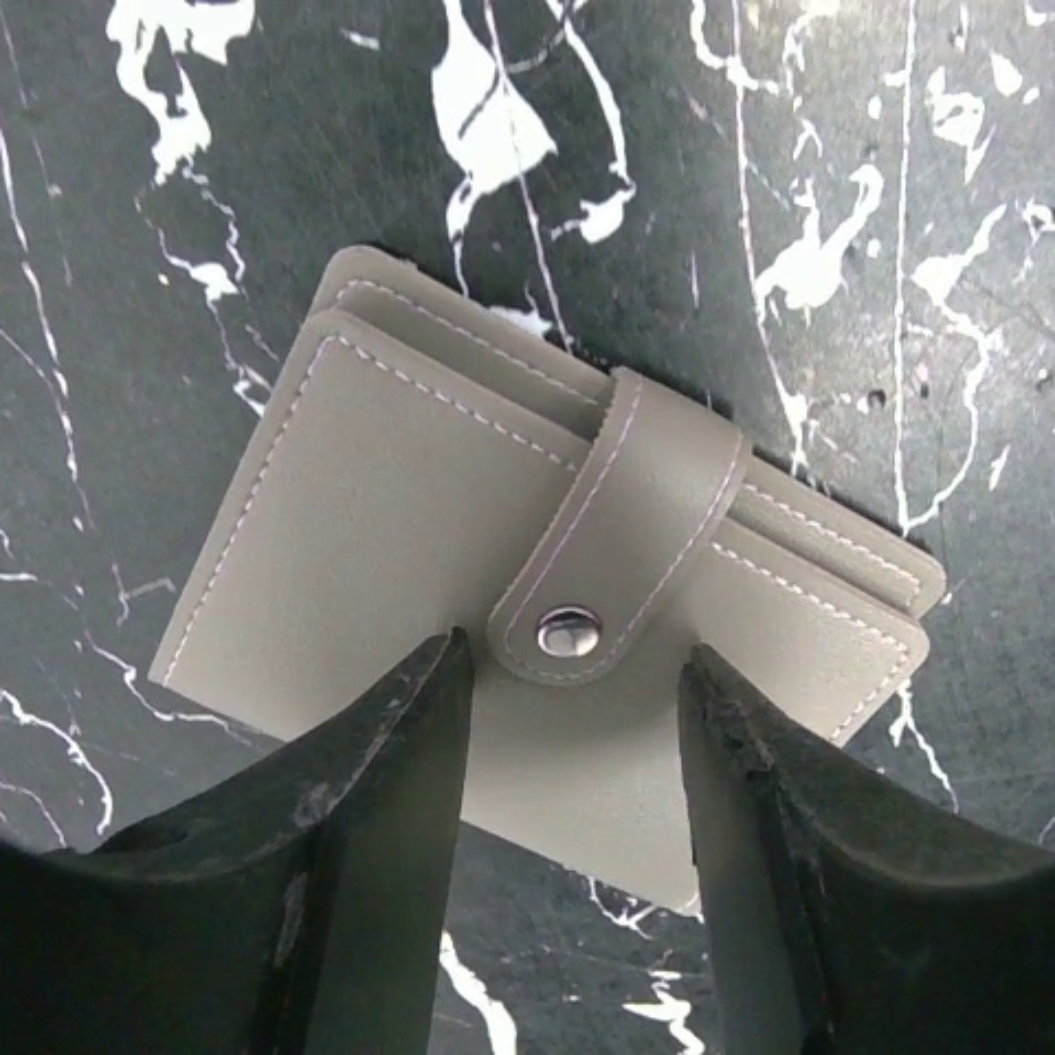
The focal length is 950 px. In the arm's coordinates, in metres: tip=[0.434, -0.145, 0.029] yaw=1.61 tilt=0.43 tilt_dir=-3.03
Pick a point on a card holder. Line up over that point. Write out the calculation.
Card holder: pixel (500, 493)
Going straight down, the gripper lands at: (567, 649)
Offset right in the image ≈ -0.010 m
Offset up in the image ≈ 0.026 m
Image right, in the arm's axes = (cos(yaw), sin(yaw)) = (cos(1.61), sin(1.61)) = (-0.039, 0.999)
Image up, in the arm's axes = (-sin(yaw), cos(yaw)) = (-0.999, -0.039)
Move = offset right × image right + offset up × image up = -0.010 × (-0.039, 0.999) + 0.026 × (-0.999, -0.039) = (-0.026, -0.011) m
Target = tip + move = (0.434, -0.145) + (-0.026, -0.011) = (0.408, -0.156) m
Distance to move = √((-0.026)² + (-0.011)²) = 0.028 m
Lined up before moving (within 0.02 m)? 0.028 ≥ 0.02, so no
